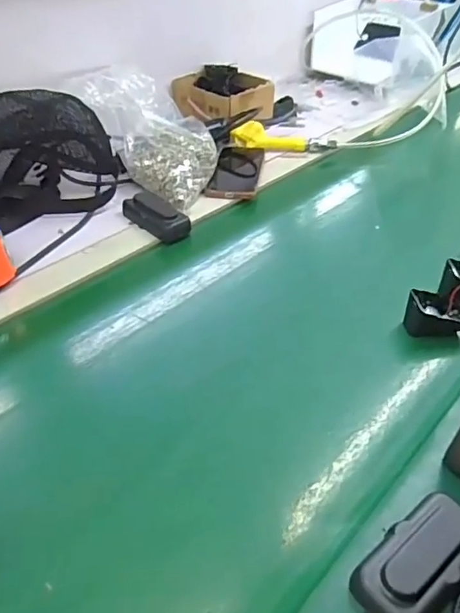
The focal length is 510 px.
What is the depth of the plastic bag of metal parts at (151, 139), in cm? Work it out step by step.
Edge pixels: (71, 78), (199, 195)
True span ~ 26.2 cm
Span in the image = sqrt((199 - 71)**2 + (195 - 78)**2) = 173 px
Depth = focal length * true span / span in the image = 510 * 26.2 / 173 = 77.2 cm
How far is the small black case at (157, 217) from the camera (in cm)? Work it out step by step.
Edge pixels: (129, 198), (186, 237)
True span ~ 9.4 cm
Span in the image = sqrt((186 - 129)**2 + (237 - 198)**2) = 69 px
Depth = focal length * true span / span in the image = 510 * 9.4 / 69 = 69.5 cm
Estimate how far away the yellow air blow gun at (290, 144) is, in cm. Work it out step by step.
Edge pixels: (231, 131), (337, 147)
True span ~ 18.7 cm
Span in the image = sqrt((337 - 231)**2 + (147 - 131)**2) = 107 px
Depth = focal length * true span / span in the image = 510 * 18.7 / 107 = 89.1 cm
